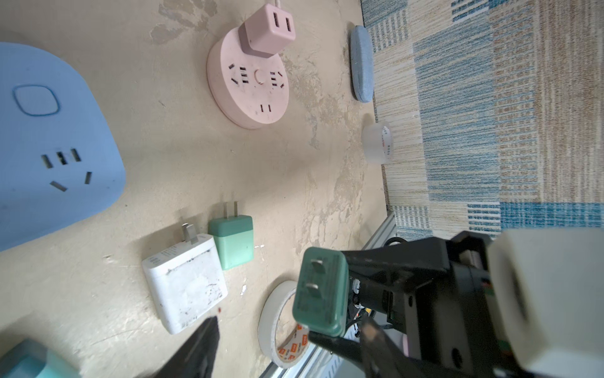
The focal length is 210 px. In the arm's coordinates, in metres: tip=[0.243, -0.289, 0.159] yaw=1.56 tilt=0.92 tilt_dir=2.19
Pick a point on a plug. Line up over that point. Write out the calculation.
Plug: pixel (231, 230)
Spot straight below the gripper: (183, 251)
Error right in the picture ~ 0.048 m
Error up in the picture ~ 0.010 m
Picture right, in the arm's axes = (cos(yaw), sin(yaw)) = (cos(1.56), sin(1.56)) = (0.011, 1.000)
Picture up, in the arm's axes = (-sin(yaw), cos(yaw)) = (-1.000, 0.011)
Move = error right * picture right + error up * picture up = 0.048 * (0.011, 1.000) + 0.010 * (-1.000, 0.011) = (-0.009, 0.048) m
Target = tip + move = (0.243, -0.289) + (-0.009, 0.048) = (0.234, -0.241) m
Distance to move = sqrt((-0.009)**2 + 0.048**2) = 0.049 m
Already lined up (within 0.02 m)? 0.049 >= 0.02, so no
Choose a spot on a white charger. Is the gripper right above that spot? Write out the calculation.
White charger: pixel (183, 272)
Spot straight below the gripper: (183, 251)
Error right in the picture ~ 0.000 m
Error up in the picture ~ -0.015 m
Picture right, in the arm's axes = (cos(yaw), sin(yaw)) = (cos(1.56), sin(1.56)) = (0.011, 1.000)
Picture up, in the arm's axes = (-sin(yaw), cos(yaw)) = (-1.000, 0.011)
Move = error right * picture right + error up * picture up = 0.000 * (0.011, 1.000) + (-0.015) * (-1.000, 0.011) = (0.015, 0.000) m
Target = tip + move = (0.243, -0.289) + (0.015, 0.000) = (0.258, -0.289) m
Distance to move = sqrt(0.015**2 + 0.000**2) = 0.015 m
Lined up (within 0.02 m)? 0.015 < 0.02, so yes
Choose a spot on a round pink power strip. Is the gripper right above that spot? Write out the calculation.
Round pink power strip: pixel (248, 83)
Spot straight below the gripper: (183, 251)
Error right in the picture ~ 0.069 m
Error up in the picture ~ 0.158 m
Picture right, in the arm's axes = (cos(yaw), sin(yaw)) = (cos(1.56), sin(1.56)) = (0.011, 1.000)
Picture up, in the arm's axes = (-sin(yaw), cos(yaw)) = (-1.000, 0.011)
Move = error right * picture right + error up * picture up = 0.069 * (0.011, 1.000) + 0.158 * (-1.000, 0.011) = (-0.157, 0.071) m
Target = tip + move = (0.243, -0.289) + (-0.157, 0.071) = (0.086, -0.218) m
Distance to move = sqrt((-0.157)**2 + 0.071**2) = 0.172 m
Lined up (within 0.02 m)? 0.172 >= 0.02, so no
